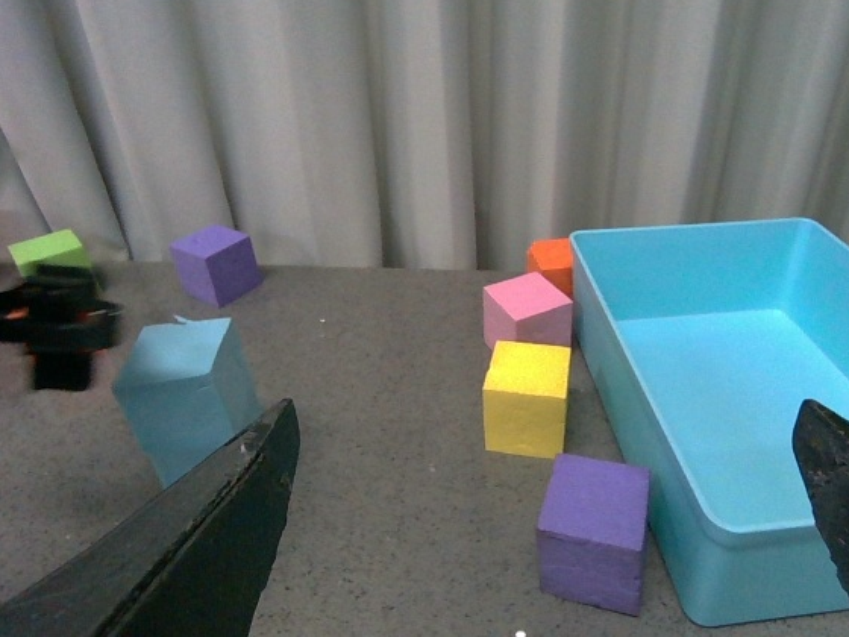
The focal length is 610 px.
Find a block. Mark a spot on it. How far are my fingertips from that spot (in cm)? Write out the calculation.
Where the fingertips would meet: pixel (532, 416), depth ~ 10.0 cm
Block: pixel (593, 516), depth ~ 33.4 cm
Forward = object depth - fingertip depth = 33.4 - 10.0 = 23.4 cm
Right of the fingertips ~ 5.3 cm
Down from the fingertips ~ 10.8 cm
Distance = sqrt(forward**2 + right**2 + down**2) = sqrt(23.4**2 + 5.3**2 + 10.8**2) = 26.3 cm
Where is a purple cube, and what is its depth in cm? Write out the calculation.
Pixel: (216, 264)
Opposite edges: (203, 228), (231, 300)
Apparent size = sqrt((231 - 203)**2 + (300 - 228)**2) = 77 px
True size ~ 8.5 cm
Depth = focal length * true size / apparent size = 610 * 8.5 / 77 = 67.3 cm
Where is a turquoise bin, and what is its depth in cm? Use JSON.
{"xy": [717, 325], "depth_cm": 59.6}
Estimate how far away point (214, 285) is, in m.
0.62
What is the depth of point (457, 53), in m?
0.59
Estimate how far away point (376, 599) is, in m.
0.36
